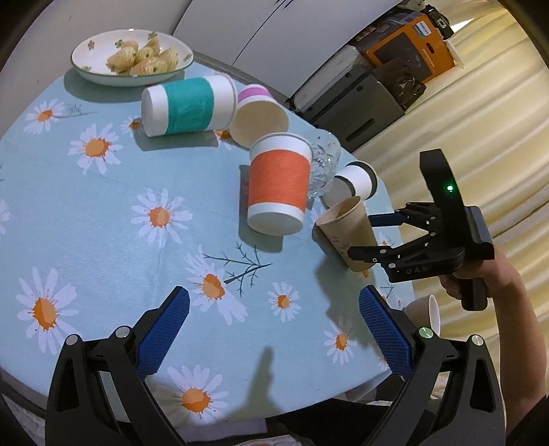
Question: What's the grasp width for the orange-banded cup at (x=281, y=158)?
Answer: 2.3 inches

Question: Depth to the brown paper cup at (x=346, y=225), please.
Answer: 9.7 inches

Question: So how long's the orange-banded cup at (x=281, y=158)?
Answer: 4.3 inches

